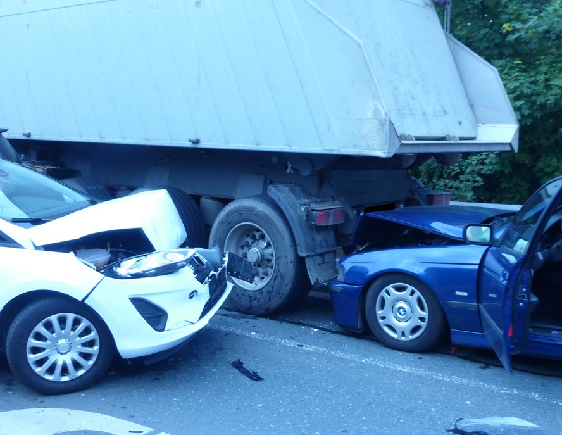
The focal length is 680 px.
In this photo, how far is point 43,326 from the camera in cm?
462

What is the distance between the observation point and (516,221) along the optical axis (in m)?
4.87

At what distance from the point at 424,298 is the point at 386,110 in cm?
169

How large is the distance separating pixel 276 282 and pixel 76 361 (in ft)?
7.90

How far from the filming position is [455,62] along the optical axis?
26.6 ft

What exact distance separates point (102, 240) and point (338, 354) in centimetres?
207

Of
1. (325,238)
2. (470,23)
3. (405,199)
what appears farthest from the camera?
(470,23)

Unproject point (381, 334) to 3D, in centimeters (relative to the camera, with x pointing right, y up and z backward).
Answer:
(83, -97, -564)

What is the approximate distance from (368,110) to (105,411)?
3.27 meters

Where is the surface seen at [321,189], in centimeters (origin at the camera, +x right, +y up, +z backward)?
(42, 29, -703)

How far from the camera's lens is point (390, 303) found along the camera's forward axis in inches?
218

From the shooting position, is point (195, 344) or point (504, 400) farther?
point (195, 344)

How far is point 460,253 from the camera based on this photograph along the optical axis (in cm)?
516

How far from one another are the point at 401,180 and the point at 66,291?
15.1 feet

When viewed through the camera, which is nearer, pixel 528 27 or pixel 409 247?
pixel 409 247

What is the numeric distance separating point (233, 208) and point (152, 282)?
2475 millimetres

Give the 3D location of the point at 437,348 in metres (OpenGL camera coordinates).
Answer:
(1.28, -1.07, -5.58)

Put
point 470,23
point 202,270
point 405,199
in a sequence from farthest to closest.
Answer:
point 470,23 → point 405,199 → point 202,270

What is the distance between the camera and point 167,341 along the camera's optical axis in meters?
4.69

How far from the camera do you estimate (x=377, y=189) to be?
25.3ft

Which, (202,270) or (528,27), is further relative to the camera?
(528,27)

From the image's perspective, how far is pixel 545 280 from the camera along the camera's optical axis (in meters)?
5.25

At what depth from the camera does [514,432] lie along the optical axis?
4073mm
